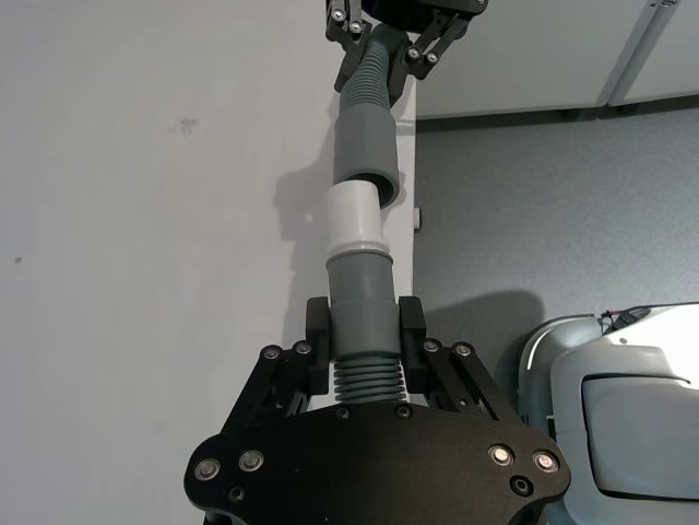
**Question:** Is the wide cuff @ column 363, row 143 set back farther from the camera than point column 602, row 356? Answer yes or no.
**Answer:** no

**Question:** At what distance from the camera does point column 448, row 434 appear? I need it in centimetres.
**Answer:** 11.1 cm

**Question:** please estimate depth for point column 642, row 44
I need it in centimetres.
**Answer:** 98.8 cm

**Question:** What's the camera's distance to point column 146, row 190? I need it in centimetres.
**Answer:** 31.8 cm

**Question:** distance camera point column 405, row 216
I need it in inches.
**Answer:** 11.3 in

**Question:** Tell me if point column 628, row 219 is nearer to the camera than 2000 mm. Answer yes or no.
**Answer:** yes

